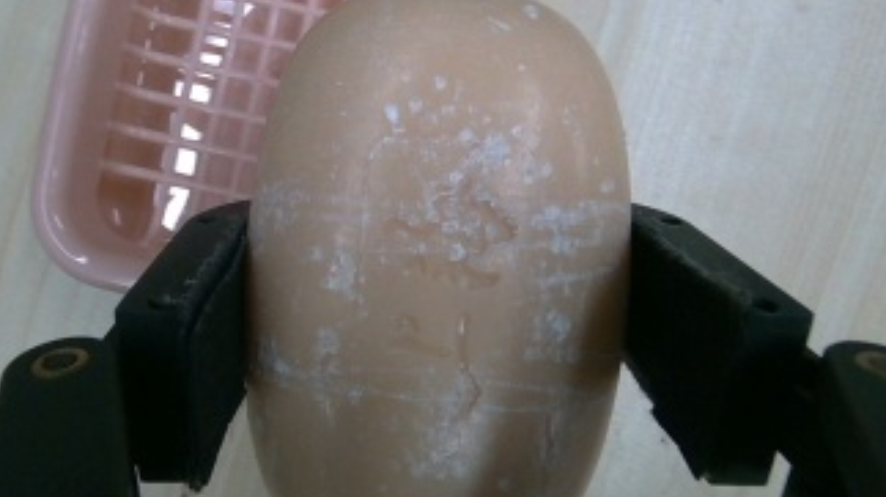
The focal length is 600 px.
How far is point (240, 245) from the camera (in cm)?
8.5
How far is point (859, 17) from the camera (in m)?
0.163
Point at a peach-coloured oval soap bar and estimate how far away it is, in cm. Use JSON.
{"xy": [440, 215], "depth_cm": 7.4}
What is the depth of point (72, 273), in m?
0.135
